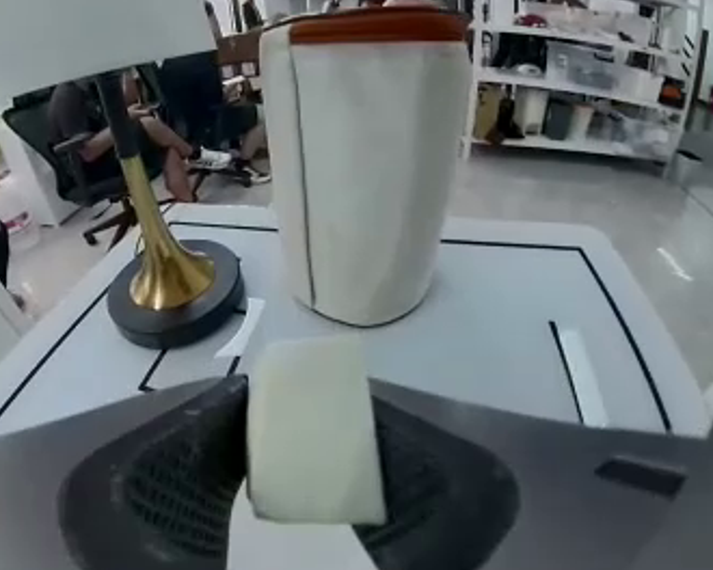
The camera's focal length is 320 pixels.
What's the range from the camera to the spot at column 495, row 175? ~88.1 inches
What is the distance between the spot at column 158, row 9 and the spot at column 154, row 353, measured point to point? ~10.1 inches
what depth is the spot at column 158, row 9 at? ~4.2 inches
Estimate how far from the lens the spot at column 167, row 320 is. ~9.6 inches
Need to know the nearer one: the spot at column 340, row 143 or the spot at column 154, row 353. the spot at column 340, row 143
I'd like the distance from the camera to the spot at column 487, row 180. ~86.3 inches
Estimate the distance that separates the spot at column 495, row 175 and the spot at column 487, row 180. ~4.4 inches
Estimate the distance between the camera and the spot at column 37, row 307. ~48.3 inches
